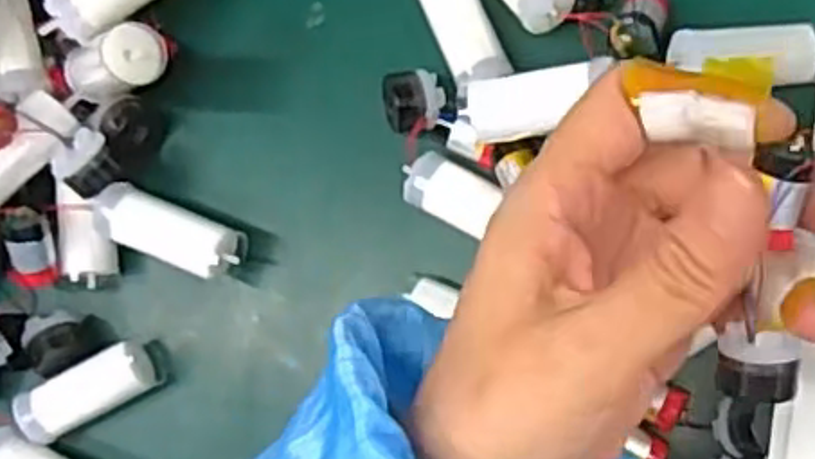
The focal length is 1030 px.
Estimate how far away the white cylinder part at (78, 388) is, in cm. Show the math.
Endpoints: (17, 427), (157, 352)
Physical span ≈ 5.9 cm
Apparent span = √((157 − 17)² + (427 − 352)²) = 159 px
Depth = focal length × physical span ÷ apparent span = 1030 × 5.9 ÷ 159 = 38.2 cm
